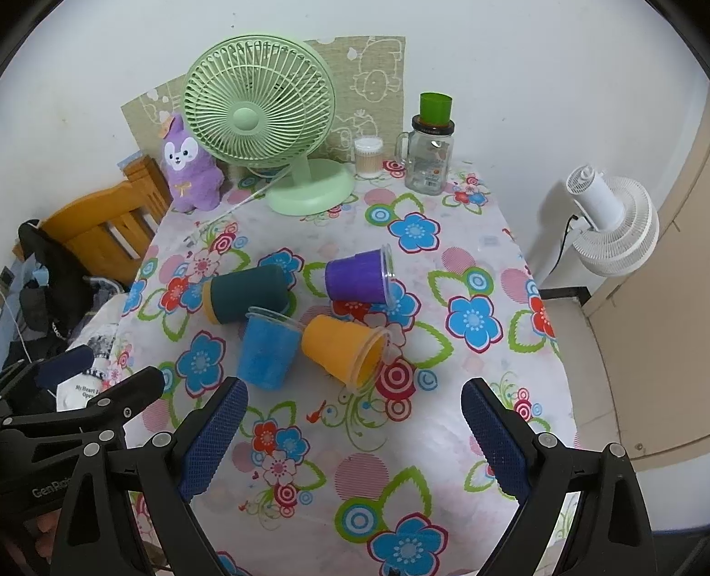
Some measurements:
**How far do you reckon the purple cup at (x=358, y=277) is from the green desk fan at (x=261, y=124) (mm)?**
Roughly 235mm.

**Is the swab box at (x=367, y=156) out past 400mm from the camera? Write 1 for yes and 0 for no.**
1

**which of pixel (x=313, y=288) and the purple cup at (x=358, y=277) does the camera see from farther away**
Pixel (x=313, y=288).

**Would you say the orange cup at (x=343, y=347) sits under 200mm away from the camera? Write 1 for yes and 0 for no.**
0

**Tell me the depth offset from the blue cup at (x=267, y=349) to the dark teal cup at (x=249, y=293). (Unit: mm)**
Roughly 57mm.

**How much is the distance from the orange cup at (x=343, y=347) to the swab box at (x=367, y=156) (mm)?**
Roughly 383mm.

